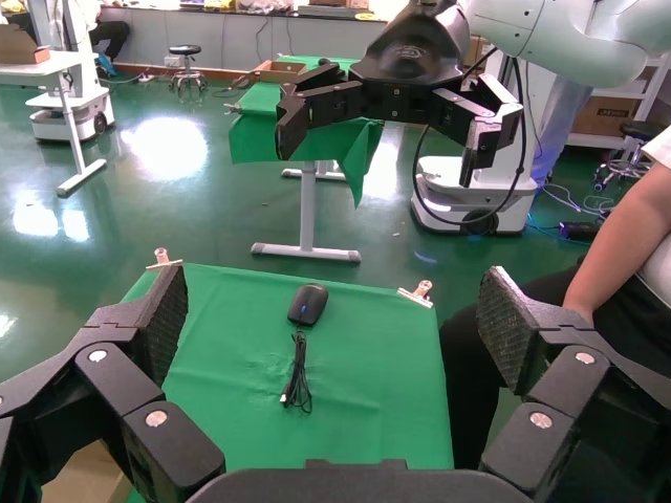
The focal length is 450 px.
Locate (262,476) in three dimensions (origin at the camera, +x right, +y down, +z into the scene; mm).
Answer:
(-12, 36, 72)

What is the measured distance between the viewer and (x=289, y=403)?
68.8 cm

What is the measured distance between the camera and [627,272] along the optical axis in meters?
0.768

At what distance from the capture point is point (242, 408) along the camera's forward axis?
2.226 ft

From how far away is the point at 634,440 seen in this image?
10.5 cm

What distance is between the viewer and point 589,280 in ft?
2.561

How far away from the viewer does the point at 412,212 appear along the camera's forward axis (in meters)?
2.569

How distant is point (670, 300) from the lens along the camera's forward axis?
721 millimetres

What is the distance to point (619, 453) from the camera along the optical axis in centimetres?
10.9

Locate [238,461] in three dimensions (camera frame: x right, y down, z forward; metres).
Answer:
(-0.138, 0.296, 0.624)

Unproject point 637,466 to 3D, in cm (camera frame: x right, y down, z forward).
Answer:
(6.6, 4.7, 10.7)

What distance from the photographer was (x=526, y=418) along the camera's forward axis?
0.090m
